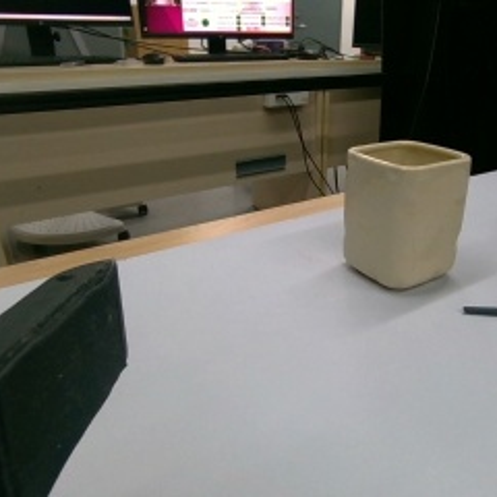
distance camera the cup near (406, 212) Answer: roughly 341 millimeters
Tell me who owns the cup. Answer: The photo can't show that.
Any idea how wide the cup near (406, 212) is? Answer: roughly 97 millimeters
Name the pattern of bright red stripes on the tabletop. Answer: There are no red stripes; it's plain pale grey.
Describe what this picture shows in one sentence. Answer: A cream-colored, rounded-square cup stands on a pale grey tabletop with a dark gripper finger at the left, and desks with monitors are in the background.
